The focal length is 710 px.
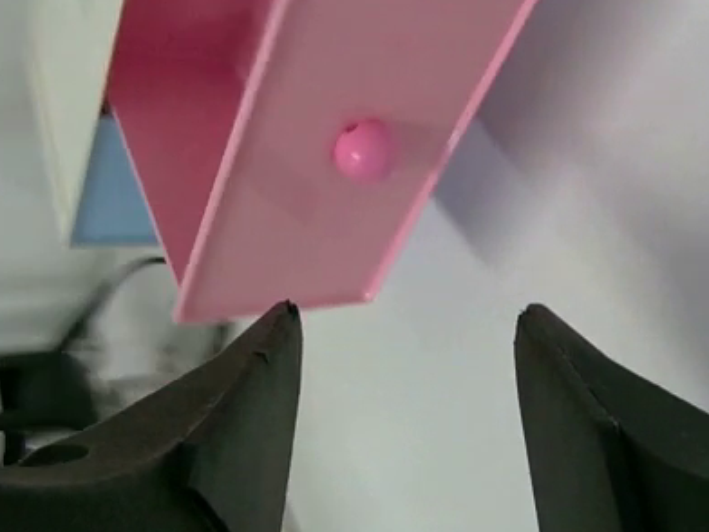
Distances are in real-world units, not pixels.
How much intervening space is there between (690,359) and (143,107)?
0.24 metres

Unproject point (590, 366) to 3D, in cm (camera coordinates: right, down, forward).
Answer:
(3.5, 1.5, 10.4)

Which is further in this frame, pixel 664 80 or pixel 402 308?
pixel 402 308

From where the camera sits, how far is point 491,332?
0.33 meters

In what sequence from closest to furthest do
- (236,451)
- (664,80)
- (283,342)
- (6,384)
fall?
1. (236,451)
2. (283,342)
3. (664,80)
4. (6,384)

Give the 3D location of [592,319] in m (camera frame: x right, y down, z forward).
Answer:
(0.097, 0.022, 0.283)

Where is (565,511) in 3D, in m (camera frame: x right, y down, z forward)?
(0.030, 0.034, 0.100)

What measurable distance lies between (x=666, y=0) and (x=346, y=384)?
0.916ft

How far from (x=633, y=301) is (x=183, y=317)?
16.4 cm

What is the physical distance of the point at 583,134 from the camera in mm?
284

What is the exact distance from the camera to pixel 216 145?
303 millimetres

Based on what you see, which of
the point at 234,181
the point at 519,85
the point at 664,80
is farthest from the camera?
the point at 519,85

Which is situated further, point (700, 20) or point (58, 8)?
point (58, 8)

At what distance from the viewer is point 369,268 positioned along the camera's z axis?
0.793ft

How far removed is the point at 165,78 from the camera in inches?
12.93

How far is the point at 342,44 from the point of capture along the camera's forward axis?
17.7 cm

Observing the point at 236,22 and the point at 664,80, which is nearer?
the point at 664,80

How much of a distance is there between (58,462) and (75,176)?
0.893 feet

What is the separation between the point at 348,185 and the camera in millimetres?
212

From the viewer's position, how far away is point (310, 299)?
0.24 meters

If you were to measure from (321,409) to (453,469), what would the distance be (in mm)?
126

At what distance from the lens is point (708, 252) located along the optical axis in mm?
240

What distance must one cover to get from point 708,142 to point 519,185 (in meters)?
0.09
